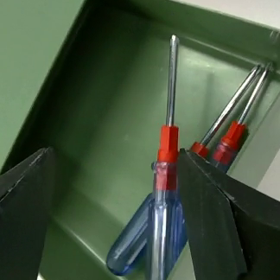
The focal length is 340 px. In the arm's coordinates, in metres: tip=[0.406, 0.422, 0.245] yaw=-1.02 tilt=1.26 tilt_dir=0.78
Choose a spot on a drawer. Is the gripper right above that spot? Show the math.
Drawer: at (100, 102)
Where the gripper would land: (260, 195)
Gap right in the image ≈ -0.077 m
Gap up in the image ≈ 0.068 m
Image right, in the arm's axes = (cos(yaw), sin(yaw)) = (cos(-1.02), sin(-1.02)) = (0.523, -0.852)
Image up, in the arm's axes = (-sin(yaw), cos(yaw)) = (0.852, 0.523)
Move = gap right * image right + gap up * image up = -0.077 * (0.523, -0.852) + 0.068 * (0.852, 0.523) = (0.018, 0.101) m
Target = tip + move = (0.406, 0.422) + (0.018, 0.101) = (0.424, 0.523) m
Distance to move = sqrt(0.018^2 + 0.101^2) = 0.103 m
Lined up (within 0.02 m)? 0.103 >= 0.02, so no
